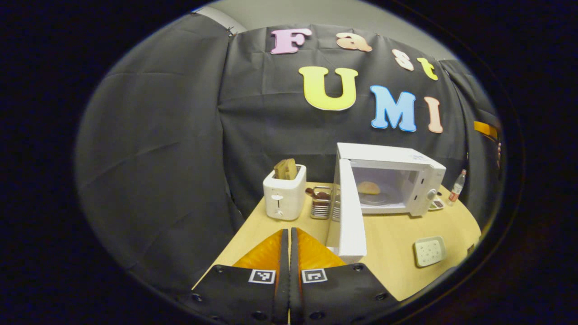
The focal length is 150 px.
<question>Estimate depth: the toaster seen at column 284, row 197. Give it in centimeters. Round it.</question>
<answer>49 cm</answer>
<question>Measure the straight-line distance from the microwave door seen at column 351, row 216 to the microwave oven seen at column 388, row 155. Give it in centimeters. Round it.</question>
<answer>42 cm</answer>
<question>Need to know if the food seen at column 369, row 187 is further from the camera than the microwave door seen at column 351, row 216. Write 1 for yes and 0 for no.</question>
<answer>1</answer>
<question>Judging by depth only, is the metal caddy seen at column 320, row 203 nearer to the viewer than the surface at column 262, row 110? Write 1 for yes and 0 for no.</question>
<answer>1</answer>
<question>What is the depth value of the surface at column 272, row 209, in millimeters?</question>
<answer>524 mm</answer>
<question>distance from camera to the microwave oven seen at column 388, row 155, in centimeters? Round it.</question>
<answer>45 cm</answer>
